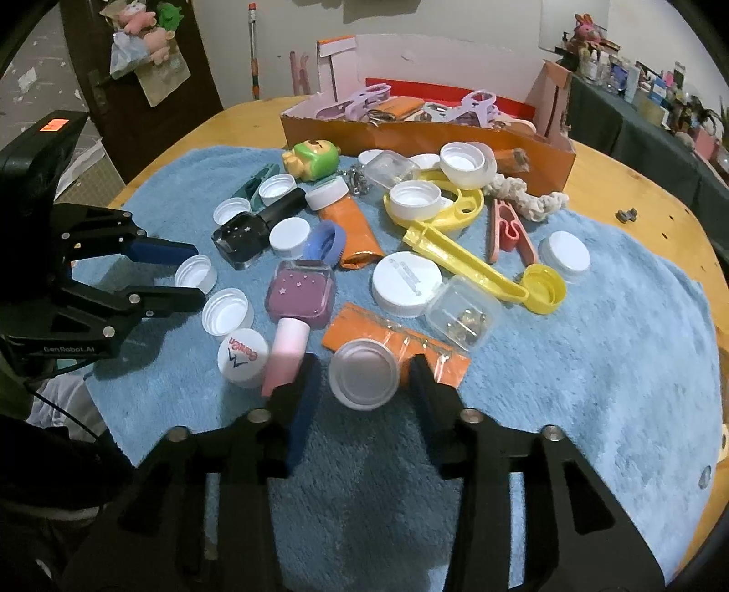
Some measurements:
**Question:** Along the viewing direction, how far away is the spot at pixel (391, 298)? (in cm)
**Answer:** 14.3 centimeters

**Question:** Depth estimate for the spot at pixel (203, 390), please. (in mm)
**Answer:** 132 millimeters

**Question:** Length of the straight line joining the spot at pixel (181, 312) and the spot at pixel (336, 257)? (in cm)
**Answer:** 10.6 centimeters

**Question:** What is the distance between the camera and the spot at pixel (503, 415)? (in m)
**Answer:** 0.112 meters

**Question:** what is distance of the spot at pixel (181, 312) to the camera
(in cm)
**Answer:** 15.2 centimeters

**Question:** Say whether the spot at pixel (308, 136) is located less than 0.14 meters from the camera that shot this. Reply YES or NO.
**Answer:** NO

